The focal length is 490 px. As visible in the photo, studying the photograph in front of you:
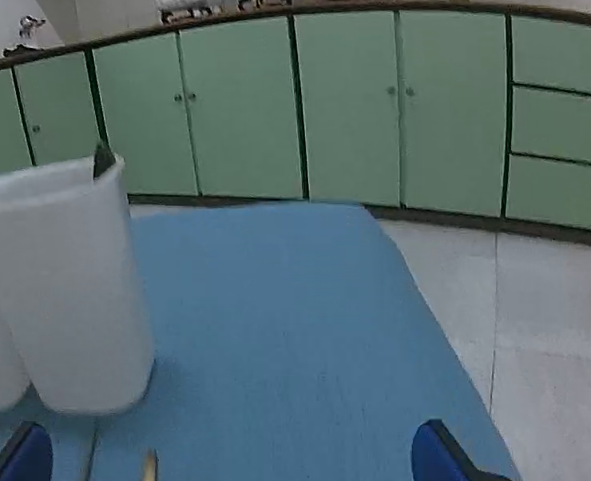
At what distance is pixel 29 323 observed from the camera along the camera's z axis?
0.701ft

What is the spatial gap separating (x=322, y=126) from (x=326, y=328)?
1.494 m

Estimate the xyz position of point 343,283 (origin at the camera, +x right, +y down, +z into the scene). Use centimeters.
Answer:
(3.4, 3.0, 34.6)

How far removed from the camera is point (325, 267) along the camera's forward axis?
0.370m

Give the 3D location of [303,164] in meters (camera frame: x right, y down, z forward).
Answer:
(0.031, -0.278, 1.803)

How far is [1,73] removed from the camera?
148.7 centimetres

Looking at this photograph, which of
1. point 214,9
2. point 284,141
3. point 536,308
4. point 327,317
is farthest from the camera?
point 214,9

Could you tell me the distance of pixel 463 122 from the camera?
1.521 meters

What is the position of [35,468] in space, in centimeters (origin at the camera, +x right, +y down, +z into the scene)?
(-5.6, 4.9, 8.8)

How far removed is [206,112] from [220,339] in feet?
5.514

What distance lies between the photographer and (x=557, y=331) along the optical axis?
1.098 m

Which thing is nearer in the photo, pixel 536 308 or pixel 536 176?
pixel 536 308

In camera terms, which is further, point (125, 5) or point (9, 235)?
point (125, 5)

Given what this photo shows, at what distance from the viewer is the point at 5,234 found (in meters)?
0.190

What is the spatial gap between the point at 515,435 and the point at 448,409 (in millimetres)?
742

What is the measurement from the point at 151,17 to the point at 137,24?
0.100 m

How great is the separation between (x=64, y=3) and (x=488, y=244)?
2.455 metres

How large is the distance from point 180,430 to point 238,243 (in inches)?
8.53

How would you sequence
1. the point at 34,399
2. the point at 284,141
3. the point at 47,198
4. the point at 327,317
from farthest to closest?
the point at 284,141
the point at 327,317
the point at 34,399
the point at 47,198

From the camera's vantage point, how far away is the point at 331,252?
39.2cm

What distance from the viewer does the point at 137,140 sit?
6.596 feet

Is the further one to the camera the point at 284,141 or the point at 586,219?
the point at 284,141

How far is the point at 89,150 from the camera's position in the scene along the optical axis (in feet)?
6.555
